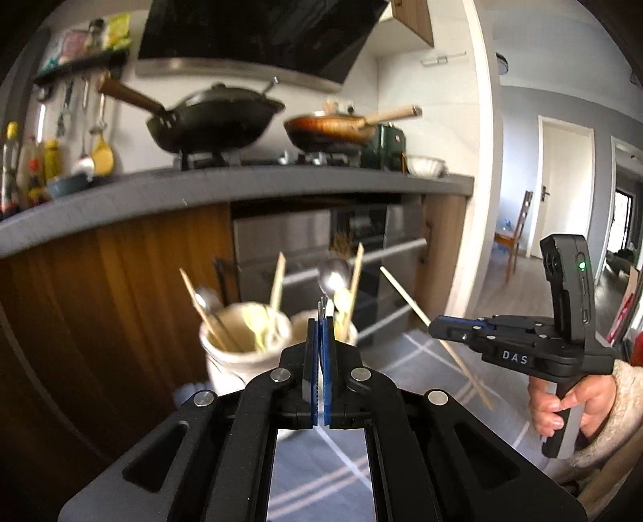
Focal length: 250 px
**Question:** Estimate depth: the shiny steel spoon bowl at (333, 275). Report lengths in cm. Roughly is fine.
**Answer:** 29 cm

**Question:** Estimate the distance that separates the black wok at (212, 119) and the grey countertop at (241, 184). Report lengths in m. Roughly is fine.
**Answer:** 0.25 m

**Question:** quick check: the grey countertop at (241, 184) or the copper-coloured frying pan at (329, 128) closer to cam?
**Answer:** the grey countertop

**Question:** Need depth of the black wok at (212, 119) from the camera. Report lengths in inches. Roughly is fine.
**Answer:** 17 in

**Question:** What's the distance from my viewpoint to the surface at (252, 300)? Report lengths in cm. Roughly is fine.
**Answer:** 44 cm

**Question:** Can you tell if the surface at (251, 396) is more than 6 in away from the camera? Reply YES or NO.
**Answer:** NO

